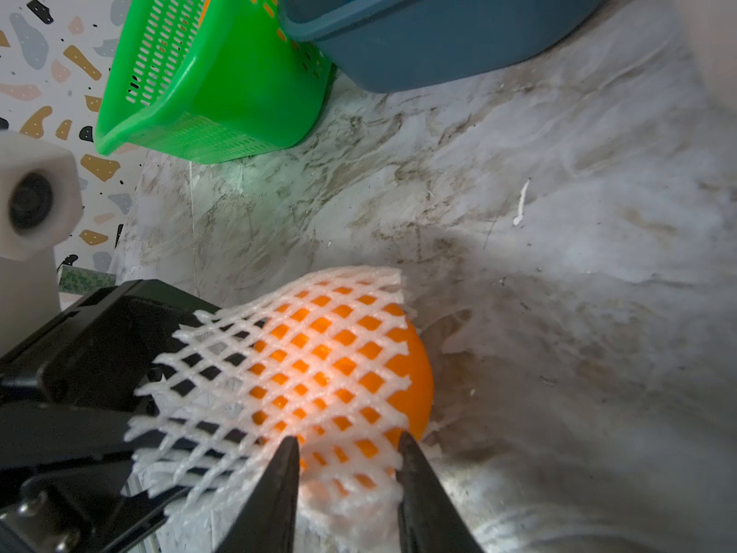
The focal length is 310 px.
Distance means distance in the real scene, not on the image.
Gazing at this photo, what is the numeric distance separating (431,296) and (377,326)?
0.05m

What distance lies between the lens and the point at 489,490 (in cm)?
12.1

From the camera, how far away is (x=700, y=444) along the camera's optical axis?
0.310 feet

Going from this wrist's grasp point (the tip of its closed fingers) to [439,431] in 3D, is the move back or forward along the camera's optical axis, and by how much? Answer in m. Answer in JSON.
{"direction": "forward", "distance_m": 0.041}

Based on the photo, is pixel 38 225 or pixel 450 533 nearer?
pixel 450 533

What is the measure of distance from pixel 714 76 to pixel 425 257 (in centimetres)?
11.1

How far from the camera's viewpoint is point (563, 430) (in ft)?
0.37

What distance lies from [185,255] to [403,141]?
27.6cm

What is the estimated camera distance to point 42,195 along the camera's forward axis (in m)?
0.09

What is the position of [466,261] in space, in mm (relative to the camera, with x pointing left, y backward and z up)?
(-44, -145, 6)

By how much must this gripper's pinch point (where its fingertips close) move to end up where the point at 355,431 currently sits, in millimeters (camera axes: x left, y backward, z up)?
(-2, -3, 5)

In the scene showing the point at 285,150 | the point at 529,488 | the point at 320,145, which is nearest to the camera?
the point at 529,488

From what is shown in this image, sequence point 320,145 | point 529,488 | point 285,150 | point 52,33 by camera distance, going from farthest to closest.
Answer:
point 52,33 > point 285,150 > point 320,145 > point 529,488

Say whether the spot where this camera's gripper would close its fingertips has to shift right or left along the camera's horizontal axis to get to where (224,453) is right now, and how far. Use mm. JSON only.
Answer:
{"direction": "left", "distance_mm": 42}

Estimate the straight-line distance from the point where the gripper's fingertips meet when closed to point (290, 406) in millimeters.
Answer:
23

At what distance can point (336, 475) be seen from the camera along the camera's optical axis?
0.10 m

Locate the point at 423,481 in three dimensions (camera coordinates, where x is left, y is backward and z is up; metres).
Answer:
(-0.013, -0.075, -0.045)

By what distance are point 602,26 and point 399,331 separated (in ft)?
0.47

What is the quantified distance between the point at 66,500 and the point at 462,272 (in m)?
0.17

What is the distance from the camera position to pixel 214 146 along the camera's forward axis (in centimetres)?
24.9

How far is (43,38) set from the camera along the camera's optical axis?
1.450 feet

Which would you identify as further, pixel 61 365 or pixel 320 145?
pixel 320 145

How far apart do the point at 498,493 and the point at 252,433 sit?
92mm

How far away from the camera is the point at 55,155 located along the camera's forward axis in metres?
0.09

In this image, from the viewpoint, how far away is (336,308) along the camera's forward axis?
0.12 m

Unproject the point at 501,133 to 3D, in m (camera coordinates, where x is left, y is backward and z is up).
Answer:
(-0.061, -0.148, 0.061)
